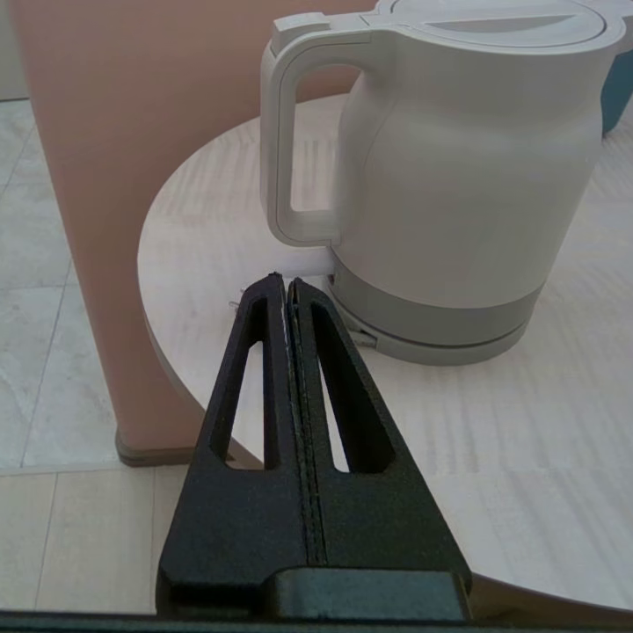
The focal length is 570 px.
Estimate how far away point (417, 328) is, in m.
0.34
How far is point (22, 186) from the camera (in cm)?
210.3
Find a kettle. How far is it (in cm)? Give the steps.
Pixel: (462, 176)
Opposite edges: (260, 182), (587, 182)
Size in the image = 587 − 260 = 327 px
True size ≈ 17.3 cm
Depth = focal length × true size ÷ size in the image = 570 × 17.3 ÷ 327 = 30.2 cm
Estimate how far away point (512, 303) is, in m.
0.34
